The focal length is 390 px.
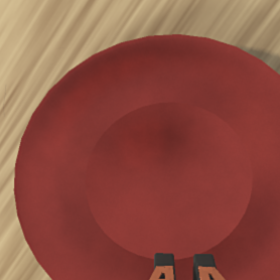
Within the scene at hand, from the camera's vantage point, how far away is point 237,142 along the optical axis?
10.21 inches

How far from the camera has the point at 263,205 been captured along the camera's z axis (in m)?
0.267

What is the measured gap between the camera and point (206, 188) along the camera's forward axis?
268mm

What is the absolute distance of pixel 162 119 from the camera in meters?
0.255

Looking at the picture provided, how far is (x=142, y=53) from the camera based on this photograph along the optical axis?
0.231m

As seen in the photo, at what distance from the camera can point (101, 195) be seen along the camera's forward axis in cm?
26.9

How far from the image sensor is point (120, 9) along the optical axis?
0.791ft

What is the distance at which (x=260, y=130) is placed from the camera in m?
0.251
